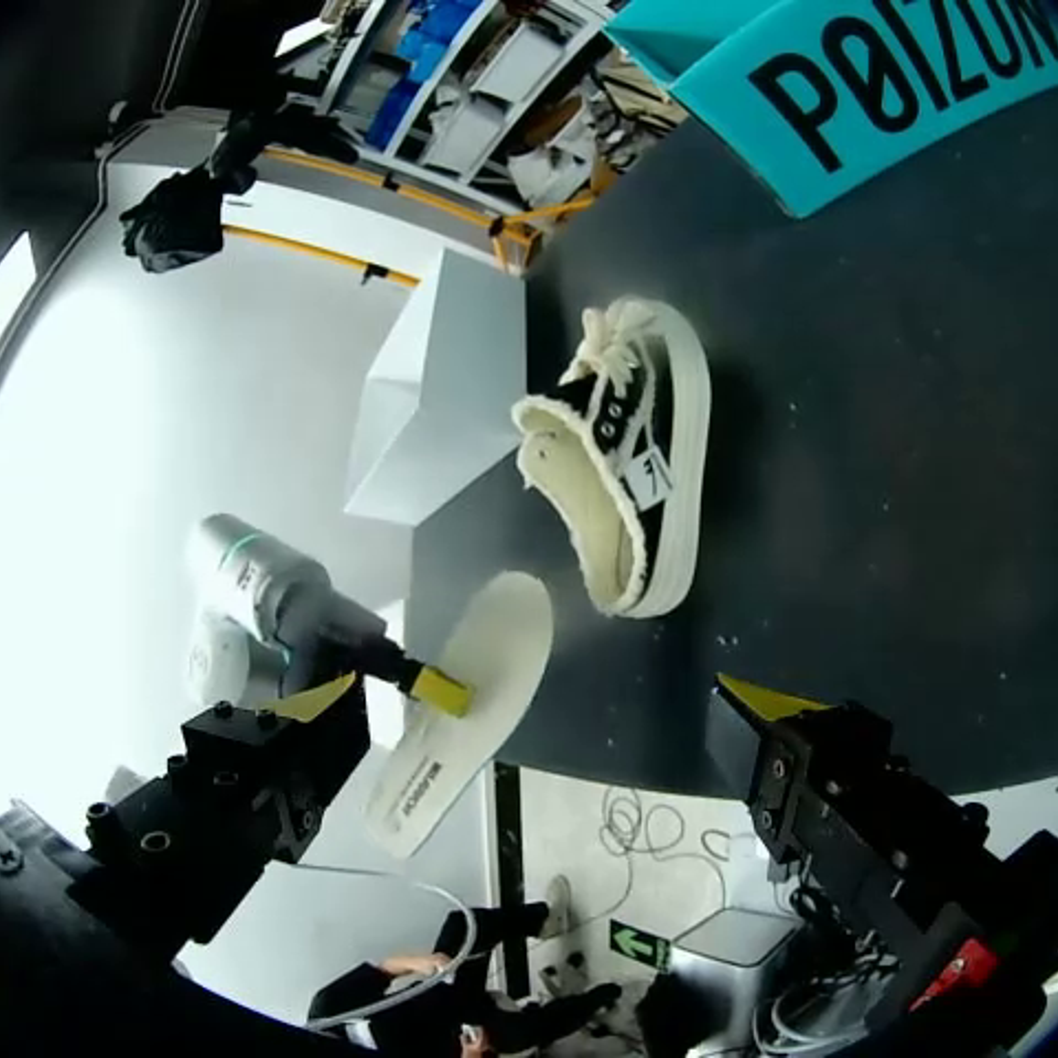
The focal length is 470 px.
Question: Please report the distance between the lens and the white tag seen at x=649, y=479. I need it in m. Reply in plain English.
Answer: Looking through the camera, the white tag seen at x=649, y=479 is about 0.303 m away.

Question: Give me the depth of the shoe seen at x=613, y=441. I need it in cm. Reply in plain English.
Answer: Measured from the camera, the shoe seen at x=613, y=441 is 29.3 cm away.

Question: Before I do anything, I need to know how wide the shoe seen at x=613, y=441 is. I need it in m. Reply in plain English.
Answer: In reality, the shoe seen at x=613, y=441 is 0.139 m wide.

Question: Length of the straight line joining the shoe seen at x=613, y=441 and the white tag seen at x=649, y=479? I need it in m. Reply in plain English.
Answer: The straight-line distance between the shoe seen at x=613, y=441 and the white tag seen at x=649, y=479 is 0.035 m.

